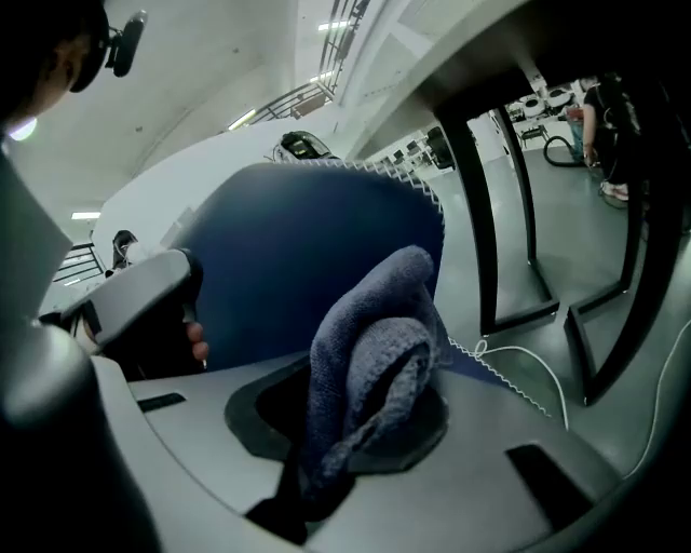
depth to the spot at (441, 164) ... 267cm
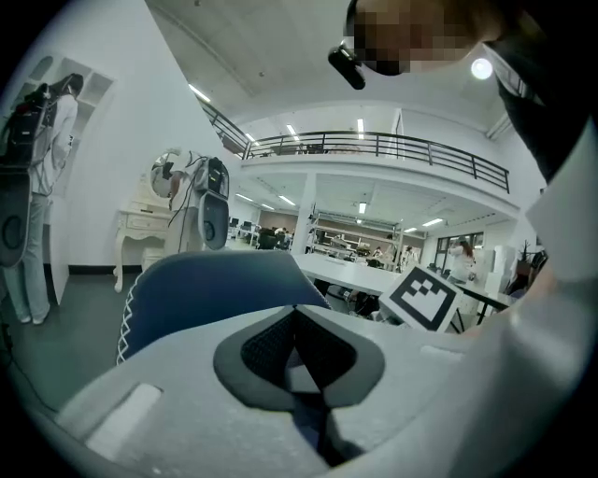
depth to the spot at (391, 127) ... 405cm
